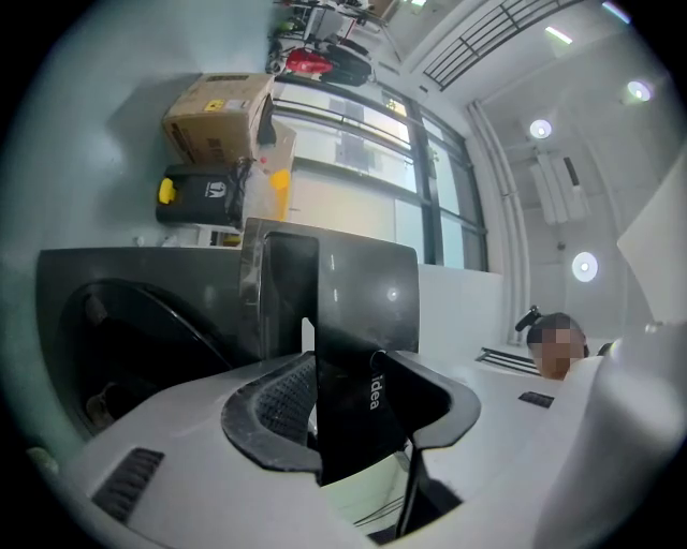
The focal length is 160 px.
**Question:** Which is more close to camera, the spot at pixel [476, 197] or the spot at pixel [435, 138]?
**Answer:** spot at pixel [435, 138]

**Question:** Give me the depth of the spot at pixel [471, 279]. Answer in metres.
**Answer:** 1.97

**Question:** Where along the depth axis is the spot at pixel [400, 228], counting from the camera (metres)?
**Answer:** 1.93

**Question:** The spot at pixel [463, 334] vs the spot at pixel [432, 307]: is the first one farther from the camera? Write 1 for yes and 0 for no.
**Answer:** 1

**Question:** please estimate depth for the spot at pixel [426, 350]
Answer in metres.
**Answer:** 1.57

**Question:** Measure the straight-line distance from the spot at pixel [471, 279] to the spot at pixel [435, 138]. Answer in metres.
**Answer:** 2.73

